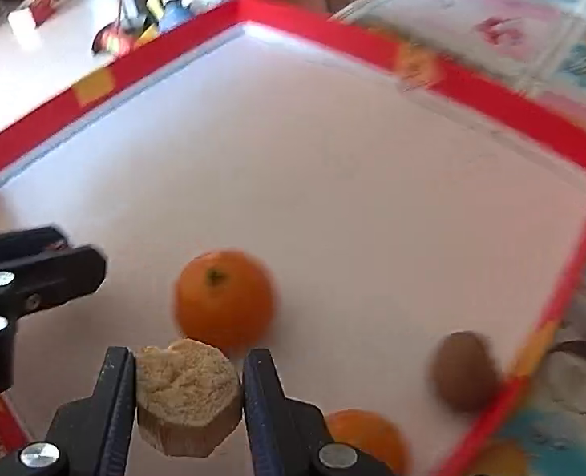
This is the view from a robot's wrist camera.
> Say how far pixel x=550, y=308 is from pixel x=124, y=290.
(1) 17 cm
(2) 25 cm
1
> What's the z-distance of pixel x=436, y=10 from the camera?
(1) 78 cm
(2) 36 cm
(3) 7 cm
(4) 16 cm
2
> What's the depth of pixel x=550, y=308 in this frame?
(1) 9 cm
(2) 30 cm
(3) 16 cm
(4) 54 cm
3
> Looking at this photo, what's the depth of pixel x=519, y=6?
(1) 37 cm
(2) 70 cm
1
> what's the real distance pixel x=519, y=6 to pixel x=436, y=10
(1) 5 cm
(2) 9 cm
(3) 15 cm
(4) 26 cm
2
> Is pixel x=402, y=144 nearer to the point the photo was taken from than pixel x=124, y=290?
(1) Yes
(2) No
2
